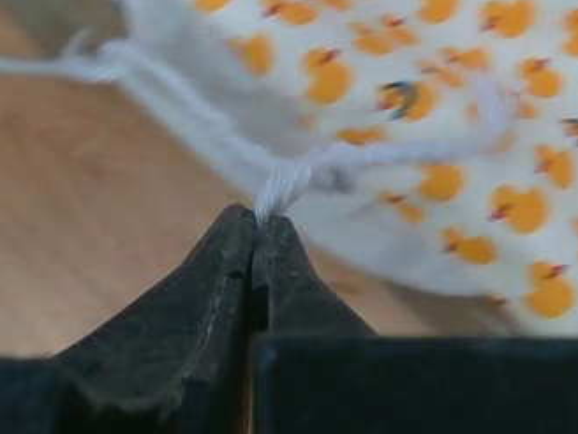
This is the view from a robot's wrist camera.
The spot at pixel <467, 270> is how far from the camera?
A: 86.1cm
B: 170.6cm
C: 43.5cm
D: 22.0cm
D
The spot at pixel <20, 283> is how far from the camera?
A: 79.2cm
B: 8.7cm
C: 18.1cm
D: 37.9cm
D
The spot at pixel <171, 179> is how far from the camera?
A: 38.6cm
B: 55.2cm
A
